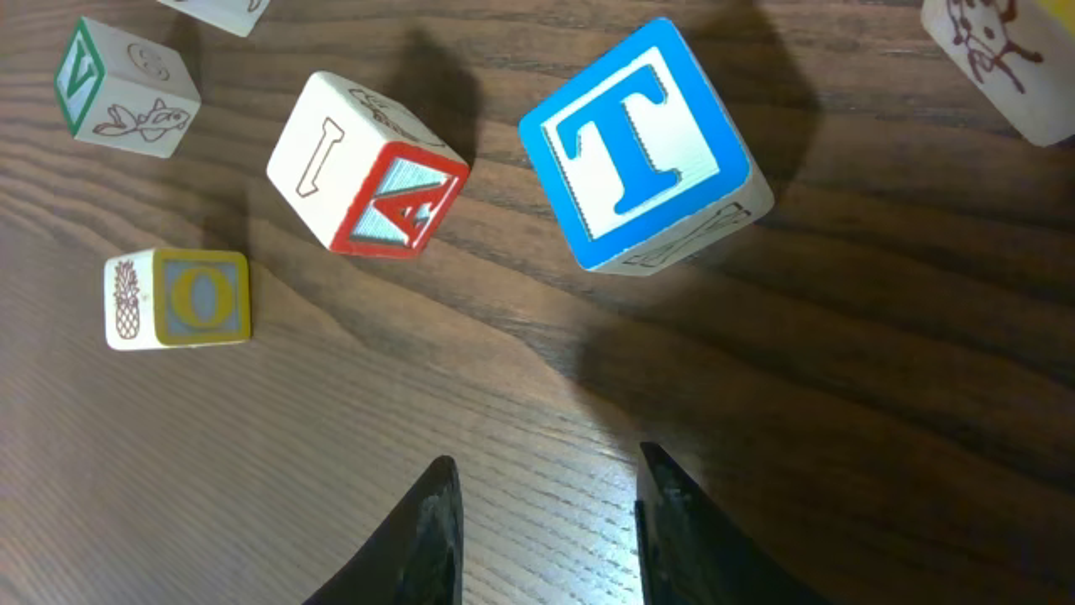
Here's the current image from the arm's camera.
Does the pineapple block measure wider than 6cm across? Write 1 for yes and 0 for no.

0

Tell me which of the cube located at (650,178) and the pineapple block is more distant from the lens.

The pineapple block.

